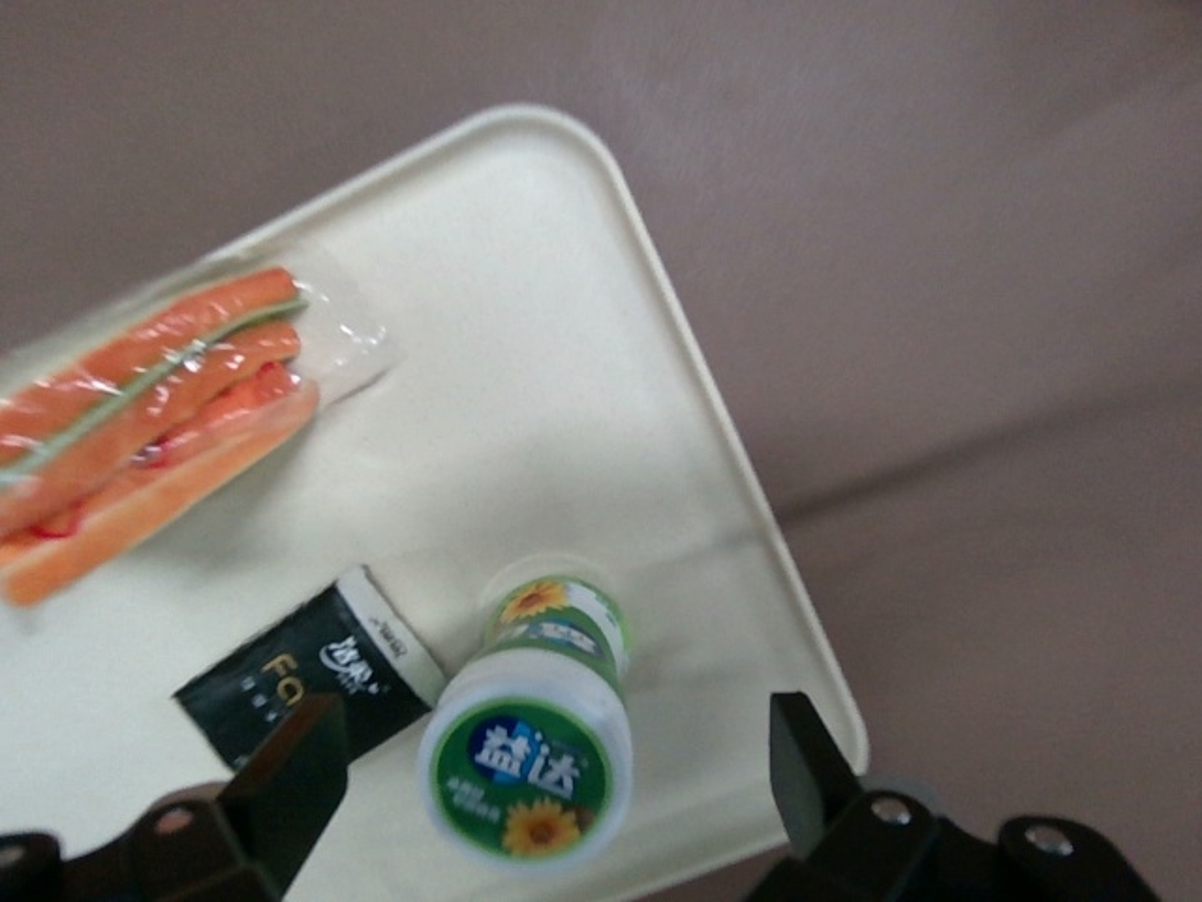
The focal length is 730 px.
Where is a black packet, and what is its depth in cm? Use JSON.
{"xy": [344, 643], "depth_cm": 23.4}
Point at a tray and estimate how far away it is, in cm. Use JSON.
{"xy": [549, 414], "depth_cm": 24.8}
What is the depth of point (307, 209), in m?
0.229
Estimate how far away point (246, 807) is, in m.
0.105
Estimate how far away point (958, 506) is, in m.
0.248
